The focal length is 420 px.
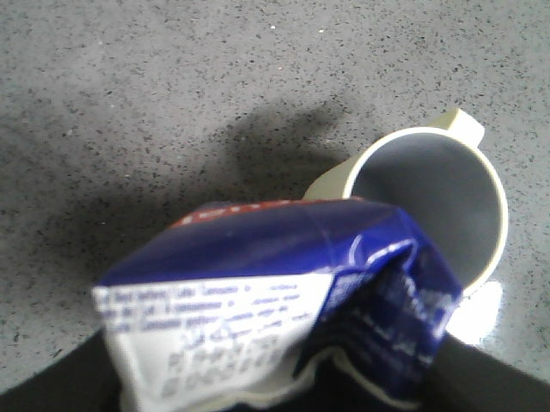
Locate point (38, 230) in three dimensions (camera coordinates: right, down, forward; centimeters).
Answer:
(-14.8, 2.7, 26.5)

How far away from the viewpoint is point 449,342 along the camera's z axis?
0.08m

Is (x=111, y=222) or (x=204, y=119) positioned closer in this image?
(x=111, y=222)

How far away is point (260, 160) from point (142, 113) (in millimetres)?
86

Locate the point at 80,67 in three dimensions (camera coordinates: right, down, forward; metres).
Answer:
(-0.130, -0.080, 0.283)

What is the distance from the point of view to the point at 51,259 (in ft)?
0.87

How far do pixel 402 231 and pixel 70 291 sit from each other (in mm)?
250

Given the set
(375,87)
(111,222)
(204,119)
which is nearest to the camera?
(111,222)

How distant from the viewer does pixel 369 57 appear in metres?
0.32

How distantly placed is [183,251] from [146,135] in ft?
0.78

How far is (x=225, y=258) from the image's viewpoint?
0.204 feet

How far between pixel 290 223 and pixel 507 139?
1.012 feet

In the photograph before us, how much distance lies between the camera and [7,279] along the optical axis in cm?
25.9

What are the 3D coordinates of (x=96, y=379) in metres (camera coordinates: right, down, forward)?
(-0.027, 0.029, 0.065)

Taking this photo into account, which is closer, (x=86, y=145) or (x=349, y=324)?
(x=349, y=324)

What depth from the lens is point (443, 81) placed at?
1.057ft

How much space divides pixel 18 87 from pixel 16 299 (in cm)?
13.4

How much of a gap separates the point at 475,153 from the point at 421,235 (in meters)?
0.15

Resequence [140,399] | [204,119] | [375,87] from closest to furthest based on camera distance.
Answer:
[140,399]
[204,119]
[375,87]

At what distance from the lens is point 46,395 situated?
0.06 metres

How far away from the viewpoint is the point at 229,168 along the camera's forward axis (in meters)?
0.29

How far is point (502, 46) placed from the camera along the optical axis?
33.2 cm

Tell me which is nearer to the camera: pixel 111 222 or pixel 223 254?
pixel 223 254
